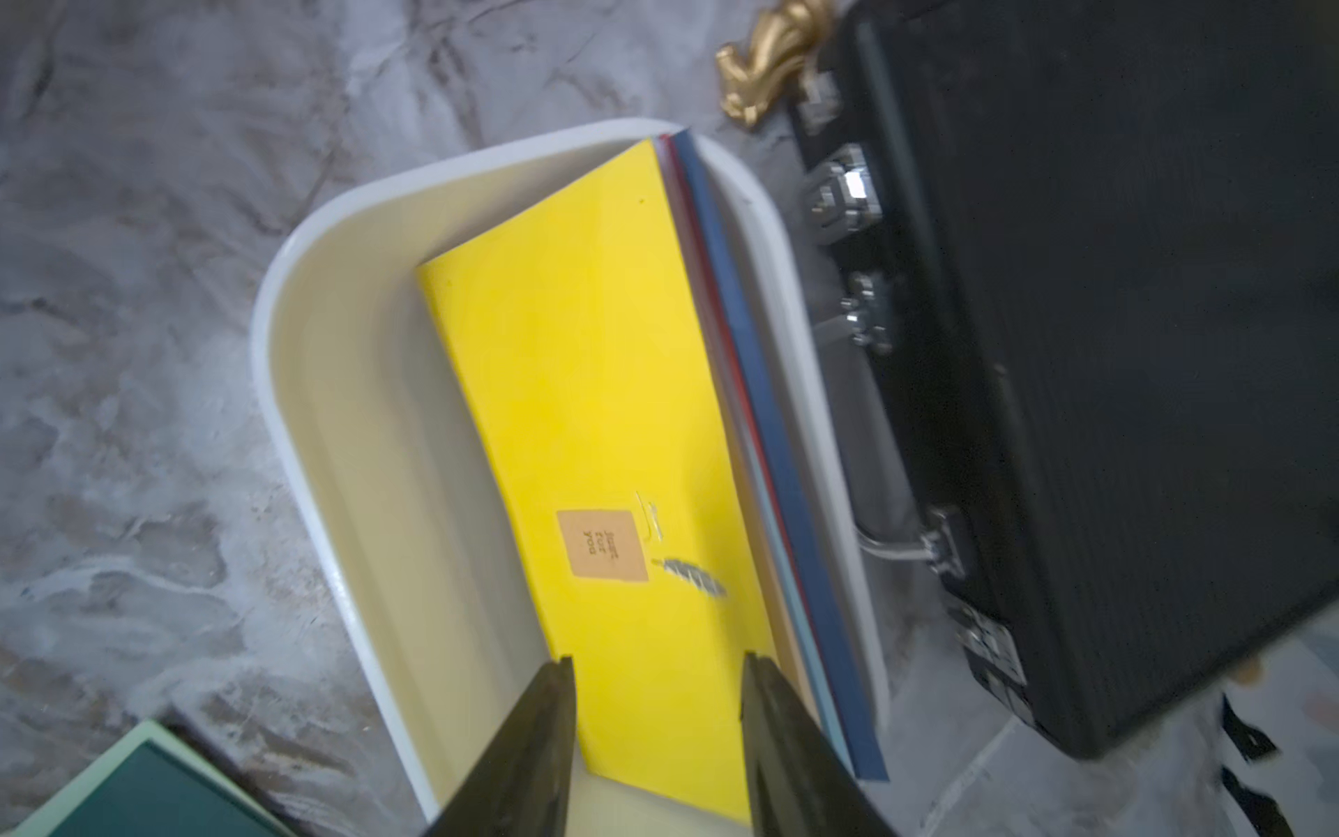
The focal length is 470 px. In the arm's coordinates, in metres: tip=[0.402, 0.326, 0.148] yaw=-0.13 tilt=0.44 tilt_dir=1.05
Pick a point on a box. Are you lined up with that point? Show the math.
Box: at (290, 347)
Going straight down, the gripper lands at: (625, 555)
Gap right in the picture ≈ -0.098 m
Gap up in the picture ≈ 0.065 m
Picture right, in the arm's axes = (cos(yaw), sin(yaw)) = (cos(-0.13), sin(-0.13)) = (0.992, -0.130)
Picture up, in the arm's axes = (-sin(yaw), cos(yaw)) = (0.130, 0.992)
Move = gap right × picture right + gap up × picture up = -0.098 × (0.992, -0.130) + 0.065 × (0.130, 0.992) = (-0.089, 0.077) m
Target = tip + move = (0.402, 0.326) + (-0.089, 0.077) = (0.313, 0.403) m
Distance to move = √((-0.089)² + 0.077²) = 0.118 m
Lined up (within 0.02 m)? 0.118 ≥ 0.02, so no
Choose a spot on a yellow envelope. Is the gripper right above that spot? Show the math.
Yellow envelope: at (579, 405)
Going straight down, the gripper lands at: (625, 555)
Gap right in the picture ≈ -0.016 m
Gap up in the picture ≈ 0.049 m
Picture right, in the arm's axes = (cos(yaw), sin(yaw)) = (cos(-0.13), sin(-0.13)) = (0.992, -0.130)
Picture up, in the arm's axes = (-sin(yaw), cos(yaw)) = (0.130, 0.992)
Move = gap right × picture right + gap up × picture up = -0.016 × (0.992, -0.130) + 0.049 × (0.130, 0.992) = (-0.010, 0.051) m
Target = tip + move = (0.402, 0.326) + (-0.010, 0.051) = (0.392, 0.377) m
Distance to move = √((-0.010)² + 0.051²) = 0.052 m
Lined up (within 0.02 m)? 0.052 ≥ 0.02, so no
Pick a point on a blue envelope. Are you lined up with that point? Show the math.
Blue envelope: at (786, 462)
Going straight down, the gripper lands at: (625, 555)
Gap right in the picture ≈ 0.050 m
Gap up in the picture ≈ 0.033 m
Picture right, in the arm's axes = (cos(yaw), sin(yaw)) = (cos(-0.13), sin(-0.13)) = (0.992, -0.130)
Picture up, in the arm's axes = (-sin(yaw), cos(yaw)) = (0.130, 0.992)
Move = gap right × picture right + gap up × picture up = 0.050 × (0.992, -0.130) + 0.033 × (0.130, 0.992) = (0.054, 0.026) m
Target = tip + move = (0.402, 0.326) + (0.054, 0.026) = (0.456, 0.352) m
Distance to move = √(0.054² + 0.026²) = 0.060 m
Lined up (within 0.02 m)? 0.060 ≥ 0.02, so no
